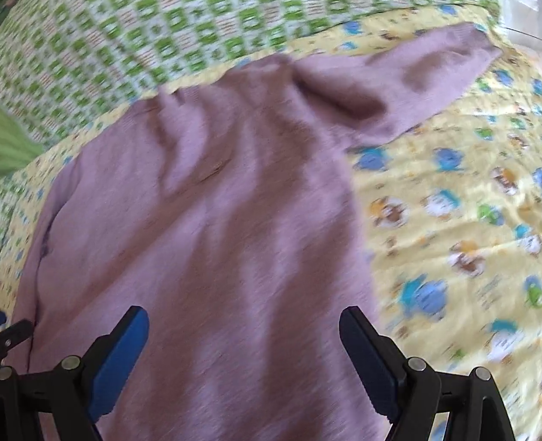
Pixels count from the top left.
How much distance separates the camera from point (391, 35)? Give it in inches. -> 12.6 inches from the camera.
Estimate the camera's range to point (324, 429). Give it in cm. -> Approximately 9.5 centimeters.
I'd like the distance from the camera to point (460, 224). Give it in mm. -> That's 158 millimeters.
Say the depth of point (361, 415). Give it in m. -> Approximately 0.095 meters.
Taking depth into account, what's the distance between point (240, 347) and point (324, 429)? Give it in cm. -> About 6.9 centimeters apart.
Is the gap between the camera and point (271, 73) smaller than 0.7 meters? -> Yes
